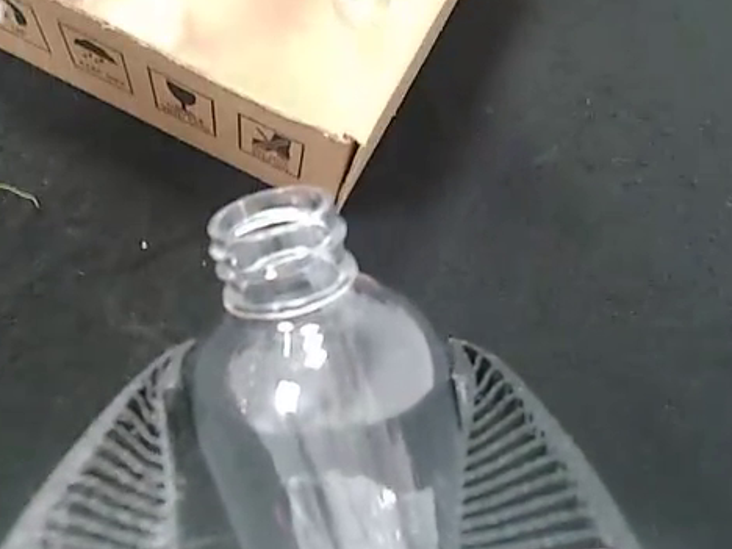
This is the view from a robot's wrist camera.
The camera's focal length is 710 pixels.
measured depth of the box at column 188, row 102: 22.3 cm
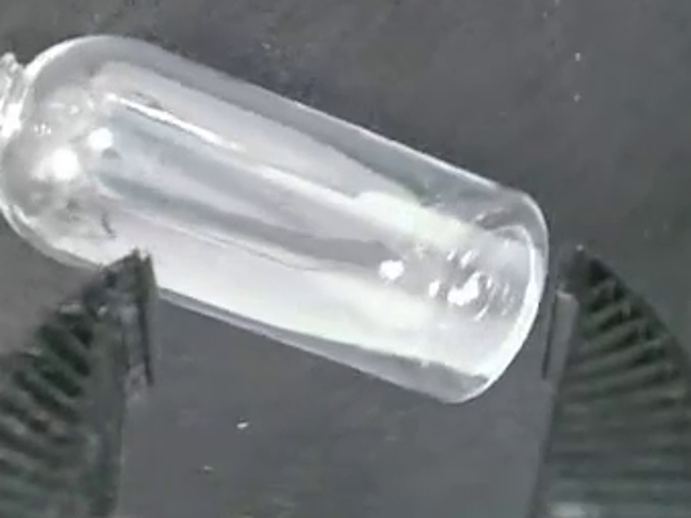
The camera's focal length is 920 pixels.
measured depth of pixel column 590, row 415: 10.0 cm
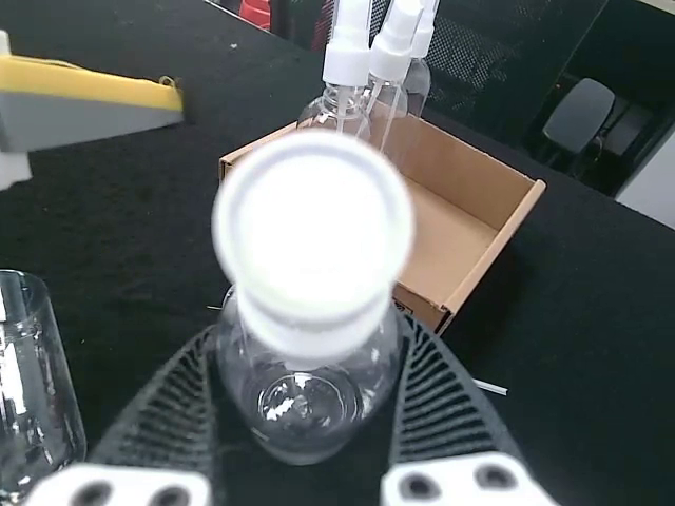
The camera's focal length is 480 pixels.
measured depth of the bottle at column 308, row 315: 7.6 cm
